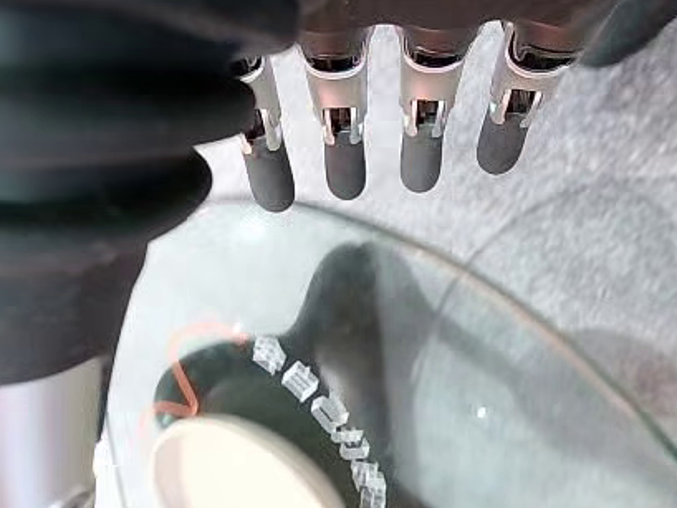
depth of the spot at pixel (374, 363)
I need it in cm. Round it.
32 cm
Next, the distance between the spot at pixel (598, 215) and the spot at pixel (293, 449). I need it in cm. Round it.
45 cm
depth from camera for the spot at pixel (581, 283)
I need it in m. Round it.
0.64 m
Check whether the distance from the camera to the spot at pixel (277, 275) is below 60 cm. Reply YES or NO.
YES
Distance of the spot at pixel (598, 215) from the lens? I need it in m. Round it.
0.60 m
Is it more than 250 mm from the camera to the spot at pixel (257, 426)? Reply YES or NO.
YES
